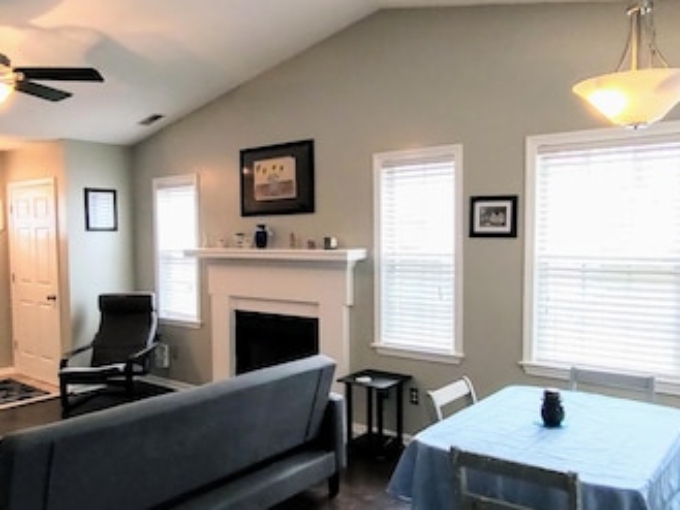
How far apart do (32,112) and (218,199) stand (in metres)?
1.74

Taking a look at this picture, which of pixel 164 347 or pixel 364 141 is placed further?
pixel 164 347

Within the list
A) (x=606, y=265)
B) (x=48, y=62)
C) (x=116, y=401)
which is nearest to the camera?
(x=606, y=265)

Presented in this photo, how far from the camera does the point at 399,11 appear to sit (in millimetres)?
4522

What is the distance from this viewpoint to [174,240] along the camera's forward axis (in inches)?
253

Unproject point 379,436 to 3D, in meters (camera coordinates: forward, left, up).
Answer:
(4.52, -0.28, -1.33)

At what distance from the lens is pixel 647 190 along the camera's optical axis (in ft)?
11.8

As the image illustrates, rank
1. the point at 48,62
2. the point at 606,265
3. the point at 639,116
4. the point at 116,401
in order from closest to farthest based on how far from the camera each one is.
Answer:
the point at 639,116 < the point at 606,265 < the point at 48,62 < the point at 116,401

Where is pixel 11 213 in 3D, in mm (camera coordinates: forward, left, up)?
(6821, 3623, 448)

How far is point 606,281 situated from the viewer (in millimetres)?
3751

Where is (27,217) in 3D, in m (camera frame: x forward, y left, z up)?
(6.62, 3.34, 0.39)

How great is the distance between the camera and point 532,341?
13.1 feet

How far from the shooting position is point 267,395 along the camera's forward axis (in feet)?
10.4

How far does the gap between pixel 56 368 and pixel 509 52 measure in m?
5.19

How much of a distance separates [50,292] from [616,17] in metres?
5.57

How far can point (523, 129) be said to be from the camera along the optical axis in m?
3.97

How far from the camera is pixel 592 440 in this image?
2339 millimetres

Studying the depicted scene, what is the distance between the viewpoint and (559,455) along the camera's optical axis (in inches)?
86.5

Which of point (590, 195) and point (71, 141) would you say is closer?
point (590, 195)

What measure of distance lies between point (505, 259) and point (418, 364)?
1.01 m

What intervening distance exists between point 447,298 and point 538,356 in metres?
0.73

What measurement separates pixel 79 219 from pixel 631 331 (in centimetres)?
509

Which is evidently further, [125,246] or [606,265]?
[125,246]
